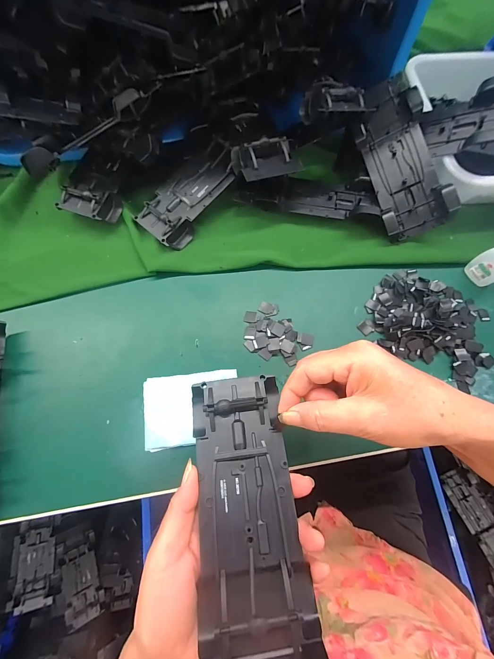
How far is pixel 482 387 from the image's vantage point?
0.296m

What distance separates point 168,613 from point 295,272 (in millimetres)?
325

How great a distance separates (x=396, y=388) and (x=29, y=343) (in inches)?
14.89

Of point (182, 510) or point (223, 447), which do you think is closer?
point (182, 510)

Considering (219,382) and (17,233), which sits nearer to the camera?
(219,382)

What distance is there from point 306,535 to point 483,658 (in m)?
0.140

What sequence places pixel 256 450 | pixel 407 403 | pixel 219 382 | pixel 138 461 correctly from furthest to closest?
pixel 138 461 → pixel 219 382 → pixel 256 450 → pixel 407 403

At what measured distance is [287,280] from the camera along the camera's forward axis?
337 millimetres

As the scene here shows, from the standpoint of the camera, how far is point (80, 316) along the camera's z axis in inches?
12.62

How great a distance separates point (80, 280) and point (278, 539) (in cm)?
35.1

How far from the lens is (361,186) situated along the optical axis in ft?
1.214

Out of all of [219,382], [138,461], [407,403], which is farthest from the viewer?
[138,461]

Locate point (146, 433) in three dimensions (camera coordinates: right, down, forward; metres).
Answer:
(-0.104, 0.107, 0.279)

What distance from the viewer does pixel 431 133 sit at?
1.114ft

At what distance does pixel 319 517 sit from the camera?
0.347m

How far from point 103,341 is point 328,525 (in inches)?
13.99

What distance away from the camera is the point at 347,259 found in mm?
354

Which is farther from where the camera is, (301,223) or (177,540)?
(301,223)

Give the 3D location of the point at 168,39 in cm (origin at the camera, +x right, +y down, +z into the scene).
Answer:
(-9.4, -34.8, 32.3)

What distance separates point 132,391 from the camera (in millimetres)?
292

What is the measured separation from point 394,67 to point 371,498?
0.608 meters

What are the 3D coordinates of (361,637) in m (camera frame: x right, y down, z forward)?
(0.086, 0.234, 0.204)

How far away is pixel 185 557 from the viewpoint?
17.7 cm
